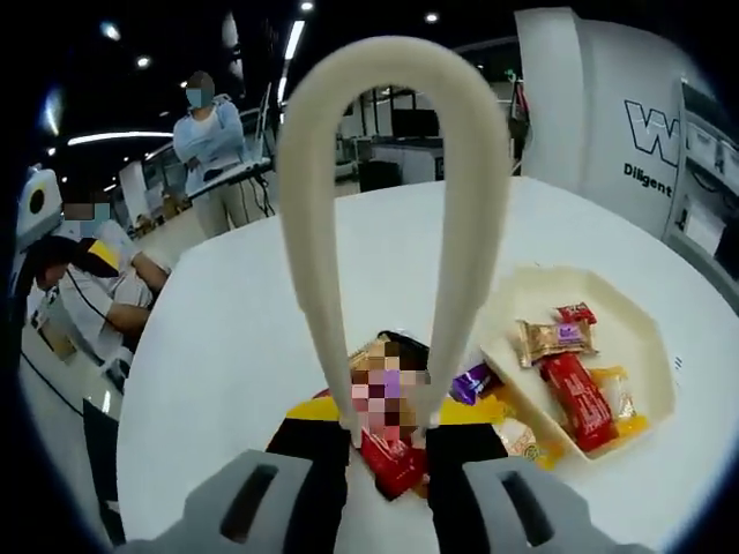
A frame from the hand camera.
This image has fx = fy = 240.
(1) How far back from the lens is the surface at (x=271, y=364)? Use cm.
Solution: approximately 19.2 cm
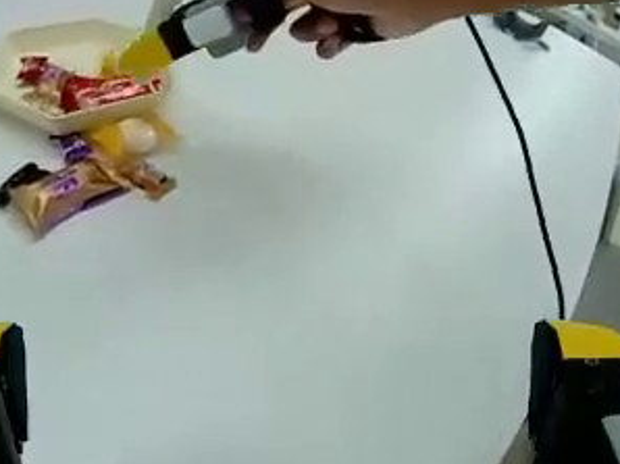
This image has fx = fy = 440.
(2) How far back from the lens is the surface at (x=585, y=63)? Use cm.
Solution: approximately 113.4 cm
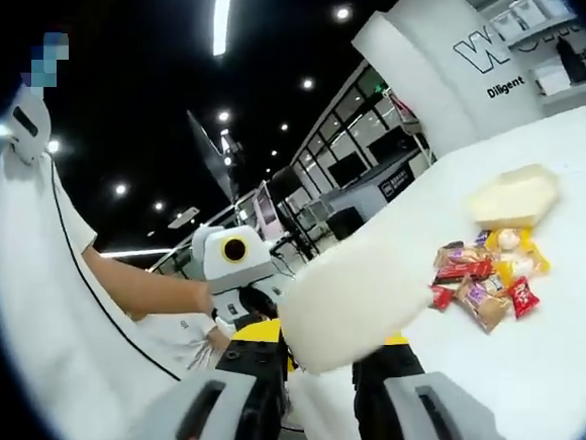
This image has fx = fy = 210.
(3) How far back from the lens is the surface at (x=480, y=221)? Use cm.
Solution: approximately 23.9 cm
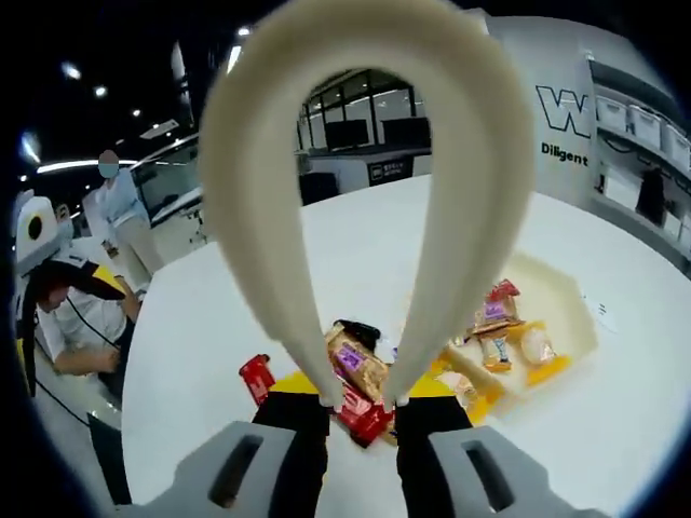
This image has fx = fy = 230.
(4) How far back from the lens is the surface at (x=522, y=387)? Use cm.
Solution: approximately 12.2 cm
